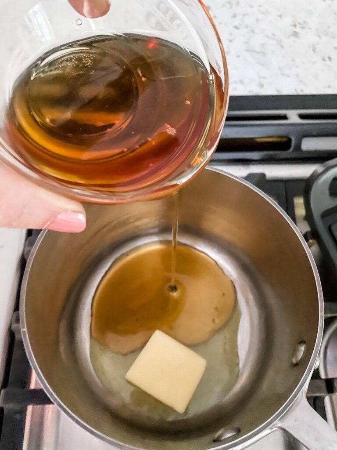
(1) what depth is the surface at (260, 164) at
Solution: Around 38.3 cm.
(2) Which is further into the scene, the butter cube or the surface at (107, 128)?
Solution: The butter cube is deeper.
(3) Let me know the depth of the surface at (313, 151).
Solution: About 37.7 cm.
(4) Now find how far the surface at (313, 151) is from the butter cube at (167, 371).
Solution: Best guess: 15.8 cm.
